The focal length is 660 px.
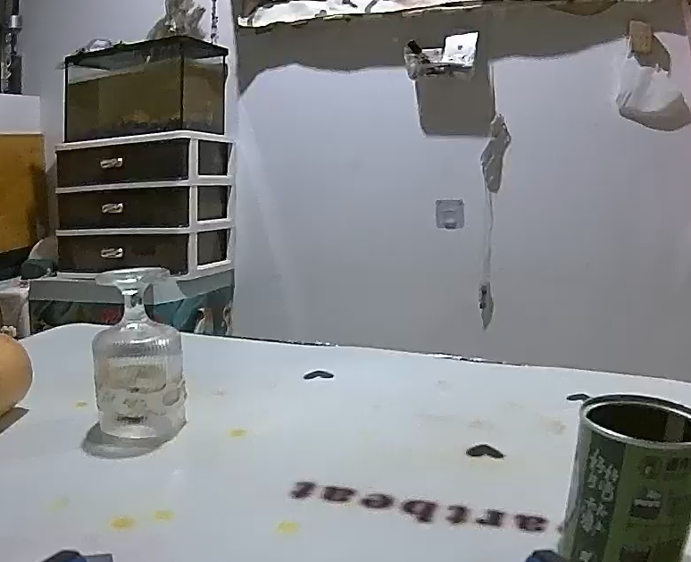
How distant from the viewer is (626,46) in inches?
44.05

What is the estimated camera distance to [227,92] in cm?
138.1

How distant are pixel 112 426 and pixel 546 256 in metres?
0.949

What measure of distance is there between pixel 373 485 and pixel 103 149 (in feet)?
3.427

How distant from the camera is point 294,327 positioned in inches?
55.42

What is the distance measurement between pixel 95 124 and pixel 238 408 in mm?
939

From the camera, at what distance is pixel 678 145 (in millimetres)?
1114

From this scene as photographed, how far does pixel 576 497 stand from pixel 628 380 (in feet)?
1.205

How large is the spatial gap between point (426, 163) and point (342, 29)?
32.3cm

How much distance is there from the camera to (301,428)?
1.658ft

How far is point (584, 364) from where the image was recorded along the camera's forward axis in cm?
122.3

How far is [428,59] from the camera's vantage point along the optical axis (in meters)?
1.217

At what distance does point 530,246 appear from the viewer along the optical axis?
4.054ft

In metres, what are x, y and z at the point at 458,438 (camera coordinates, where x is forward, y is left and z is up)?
(0.487, -0.086, -0.117)

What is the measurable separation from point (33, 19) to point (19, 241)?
0.595m

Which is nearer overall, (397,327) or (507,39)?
(507,39)

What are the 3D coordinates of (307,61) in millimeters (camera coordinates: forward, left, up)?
(1318, 73, 454)

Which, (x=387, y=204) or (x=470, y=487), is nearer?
(x=470, y=487)

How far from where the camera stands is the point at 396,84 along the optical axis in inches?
50.05

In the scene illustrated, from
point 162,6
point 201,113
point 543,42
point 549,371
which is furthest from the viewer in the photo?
point 162,6

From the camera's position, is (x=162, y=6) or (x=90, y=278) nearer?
(x=90, y=278)

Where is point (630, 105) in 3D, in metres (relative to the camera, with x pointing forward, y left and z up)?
(1.134, -0.526, 0.340)

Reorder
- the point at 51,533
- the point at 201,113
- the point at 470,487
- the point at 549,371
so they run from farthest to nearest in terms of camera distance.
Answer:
the point at 201,113
the point at 549,371
the point at 470,487
the point at 51,533
